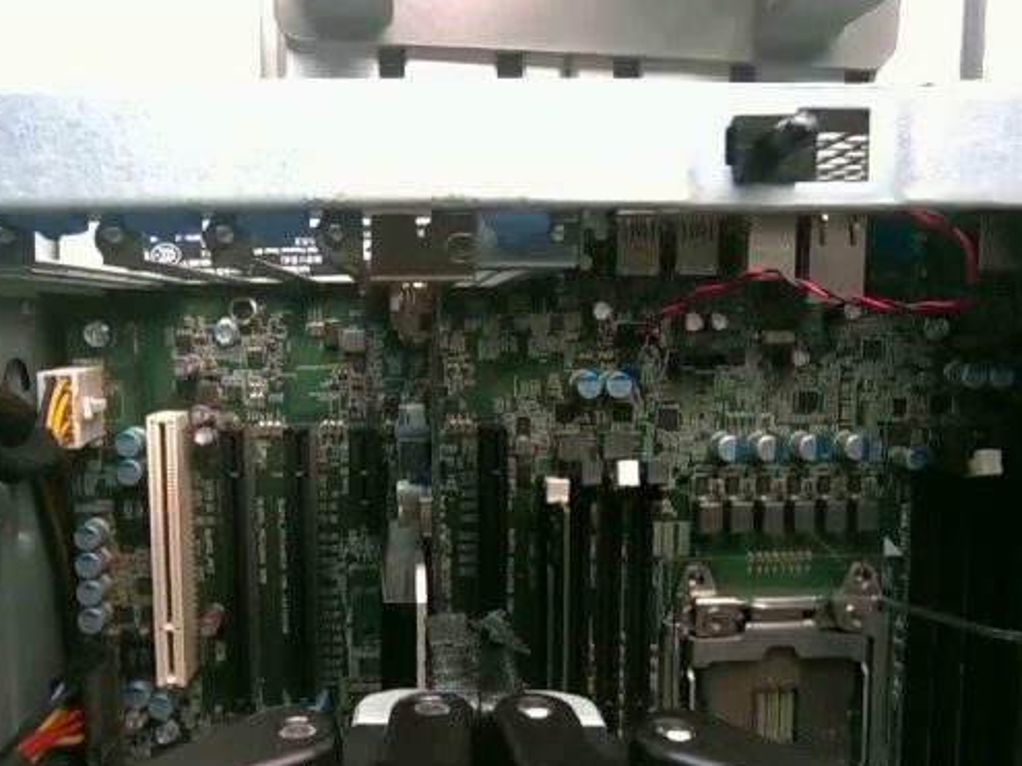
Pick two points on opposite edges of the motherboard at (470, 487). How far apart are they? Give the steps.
Physical size ~ 27.2 cm
Opposite edges: (77, 478), (909, 499)
Size in pixels = sqrt((909 - 77)**2 + (499 - 478)**2) = 832 px
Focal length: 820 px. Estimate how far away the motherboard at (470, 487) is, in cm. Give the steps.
Distance from the camera = focal length * physical size / size in pixels = 820 * 27.2 / 832 = 26.8 cm
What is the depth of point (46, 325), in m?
0.256
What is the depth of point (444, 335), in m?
0.260
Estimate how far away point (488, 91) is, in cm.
10.7
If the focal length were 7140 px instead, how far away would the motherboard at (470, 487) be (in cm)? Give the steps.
Distance from the camera = focal length * physical size / size in pixels = 7140 * 27.2 / 832 = 233.4 cm
